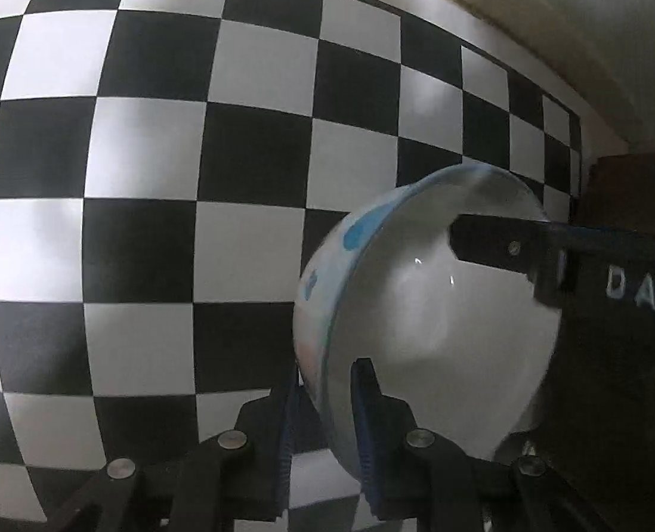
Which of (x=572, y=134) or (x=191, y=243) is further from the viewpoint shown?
(x=572, y=134)

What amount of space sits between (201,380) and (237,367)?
16mm

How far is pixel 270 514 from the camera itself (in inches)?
2.46

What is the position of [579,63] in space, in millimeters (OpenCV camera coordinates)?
(197, -159, 201)

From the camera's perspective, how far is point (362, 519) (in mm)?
187

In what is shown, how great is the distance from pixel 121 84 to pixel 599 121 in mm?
370

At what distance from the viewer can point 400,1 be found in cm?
15.3

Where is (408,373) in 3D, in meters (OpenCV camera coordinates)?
(0.039, 0.051, 0.164)

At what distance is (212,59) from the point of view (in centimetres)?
12.3

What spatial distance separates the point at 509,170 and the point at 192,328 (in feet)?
0.636

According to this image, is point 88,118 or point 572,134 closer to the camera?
point 88,118

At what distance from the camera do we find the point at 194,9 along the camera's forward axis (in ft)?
0.378

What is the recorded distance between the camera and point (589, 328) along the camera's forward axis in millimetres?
207

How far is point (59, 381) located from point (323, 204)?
133 mm

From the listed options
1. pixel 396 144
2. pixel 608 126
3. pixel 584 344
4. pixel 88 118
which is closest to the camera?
pixel 88 118

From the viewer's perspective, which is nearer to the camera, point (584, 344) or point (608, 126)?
point (584, 344)

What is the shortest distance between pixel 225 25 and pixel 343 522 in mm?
265

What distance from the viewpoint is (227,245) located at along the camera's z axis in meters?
0.136

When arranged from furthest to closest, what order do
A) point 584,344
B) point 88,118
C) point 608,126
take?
point 608,126 → point 584,344 → point 88,118

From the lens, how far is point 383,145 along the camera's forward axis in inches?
6.24

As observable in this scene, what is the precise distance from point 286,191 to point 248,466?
0.340 ft

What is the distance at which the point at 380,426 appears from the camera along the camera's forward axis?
0.083m

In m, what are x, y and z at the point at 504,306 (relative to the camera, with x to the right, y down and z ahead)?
(0.087, 0.019, 0.163)
